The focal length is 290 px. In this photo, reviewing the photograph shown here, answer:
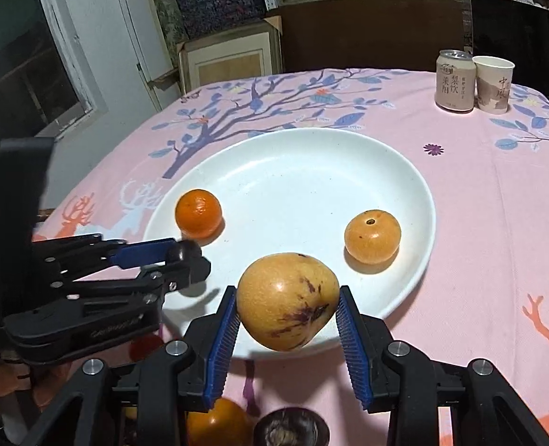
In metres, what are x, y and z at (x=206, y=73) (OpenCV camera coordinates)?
(-0.380, -0.814, 1.403)

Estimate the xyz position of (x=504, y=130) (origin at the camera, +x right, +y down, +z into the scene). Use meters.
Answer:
(0.325, -0.133, 0.300)

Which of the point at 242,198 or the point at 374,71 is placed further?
the point at 374,71

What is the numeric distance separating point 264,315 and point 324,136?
260mm

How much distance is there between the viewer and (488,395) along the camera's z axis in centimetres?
4.7

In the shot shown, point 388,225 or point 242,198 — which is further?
point 242,198

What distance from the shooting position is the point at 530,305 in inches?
5.78

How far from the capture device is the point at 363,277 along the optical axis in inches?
8.10

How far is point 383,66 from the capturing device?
3.575ft

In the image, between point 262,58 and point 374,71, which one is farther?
point 262,58

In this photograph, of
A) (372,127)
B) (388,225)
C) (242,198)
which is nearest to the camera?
(388,225)

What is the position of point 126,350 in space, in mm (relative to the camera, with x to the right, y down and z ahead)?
(-131, 111, 211)

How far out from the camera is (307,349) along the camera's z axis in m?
0.153

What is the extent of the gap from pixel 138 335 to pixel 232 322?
0.207 feet

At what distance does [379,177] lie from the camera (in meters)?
0.268

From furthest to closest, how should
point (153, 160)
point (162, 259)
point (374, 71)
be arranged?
point (374, 71)
point (153, 160)
point (162, 259)

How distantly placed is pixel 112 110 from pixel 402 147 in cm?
145.7

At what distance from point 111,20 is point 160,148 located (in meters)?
1.254

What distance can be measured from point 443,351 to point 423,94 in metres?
0.423

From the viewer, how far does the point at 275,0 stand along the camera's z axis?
3.617ft

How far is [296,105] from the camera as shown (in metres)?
0.472

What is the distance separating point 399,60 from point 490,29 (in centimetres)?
45.1

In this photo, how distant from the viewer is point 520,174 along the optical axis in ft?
0.778
